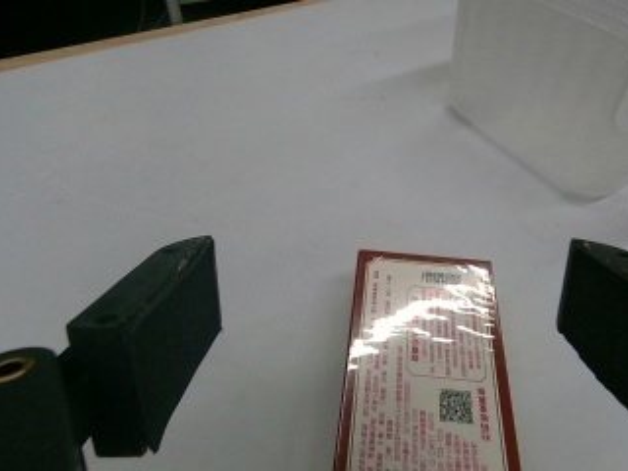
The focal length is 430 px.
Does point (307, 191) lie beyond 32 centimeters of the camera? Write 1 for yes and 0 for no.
0
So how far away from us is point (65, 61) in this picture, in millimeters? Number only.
365
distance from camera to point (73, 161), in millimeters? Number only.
277
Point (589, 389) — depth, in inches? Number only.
6.5
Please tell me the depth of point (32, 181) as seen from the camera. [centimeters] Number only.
26.7
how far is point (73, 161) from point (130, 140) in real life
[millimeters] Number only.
36
